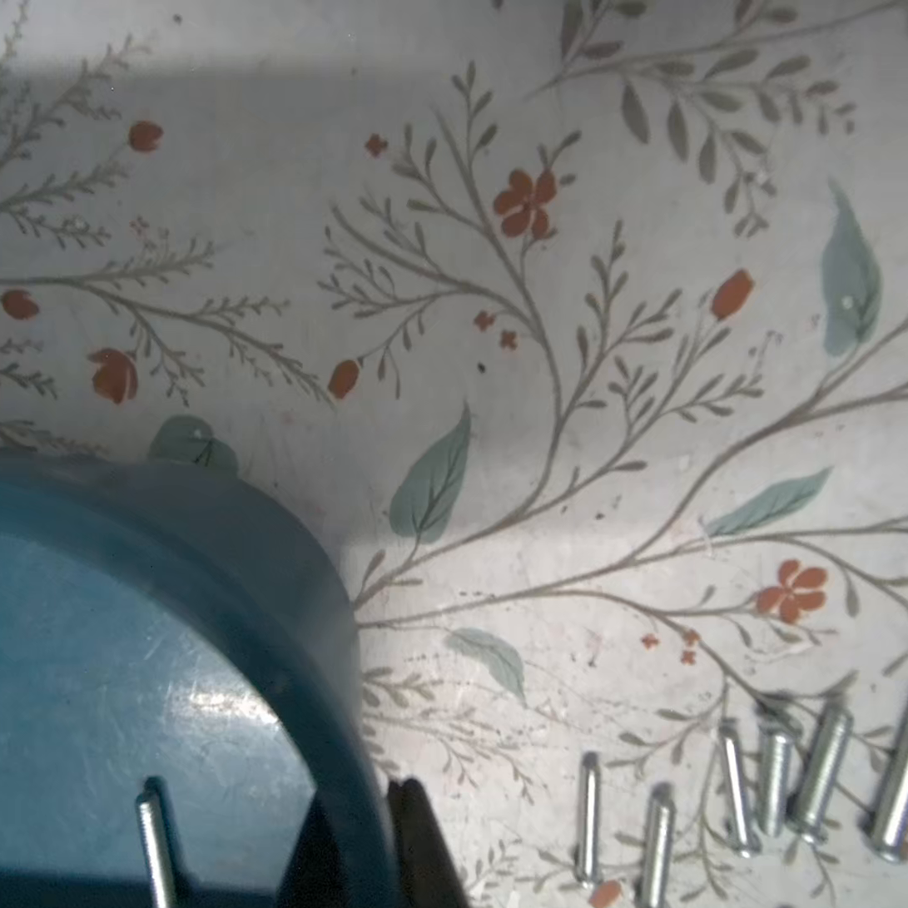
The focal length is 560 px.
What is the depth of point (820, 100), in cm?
11.2
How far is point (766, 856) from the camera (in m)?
0.154
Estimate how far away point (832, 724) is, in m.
0.140
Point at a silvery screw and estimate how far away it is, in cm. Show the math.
Location: (810, 802)
Edge pixels: (803, 840), (837, 700)
Apparent size = √((837 − 803)² + (840 − 700)²) = 144 px
Real size ≈ 3.6 cm
Distance from the camera = focal length × real size ÷ apparent size = 560 × 3.6 ÷ 144 = 14.0 cm
